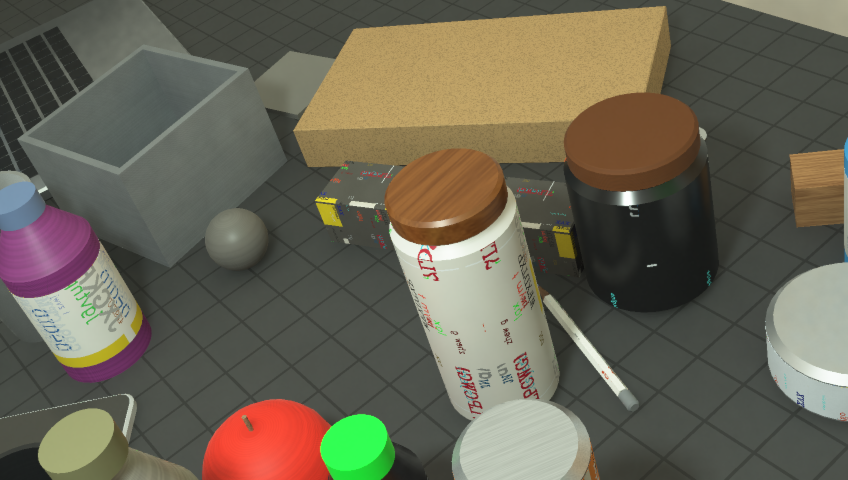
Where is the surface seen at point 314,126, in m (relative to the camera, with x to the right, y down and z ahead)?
(-0.080, -0.083, 0.787)

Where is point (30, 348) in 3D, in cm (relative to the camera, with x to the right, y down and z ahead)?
(-27.0, 7.5, 73.6)

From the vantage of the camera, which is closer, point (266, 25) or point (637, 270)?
point (637, 270)

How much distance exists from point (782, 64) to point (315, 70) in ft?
1.24

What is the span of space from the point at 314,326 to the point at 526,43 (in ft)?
0.91

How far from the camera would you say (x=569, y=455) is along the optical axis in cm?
39.1

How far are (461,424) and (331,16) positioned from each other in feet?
1.69

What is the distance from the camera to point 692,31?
2.691ft

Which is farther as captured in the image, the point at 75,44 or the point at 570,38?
the point at 75,44

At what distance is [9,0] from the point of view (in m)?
1.22

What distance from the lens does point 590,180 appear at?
1.847ft

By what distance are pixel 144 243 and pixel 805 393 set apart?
45.9 cm

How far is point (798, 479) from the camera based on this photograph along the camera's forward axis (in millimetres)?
512

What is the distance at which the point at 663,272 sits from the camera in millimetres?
587

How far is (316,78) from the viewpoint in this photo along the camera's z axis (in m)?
0.90

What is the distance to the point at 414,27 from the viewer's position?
2.821 feet
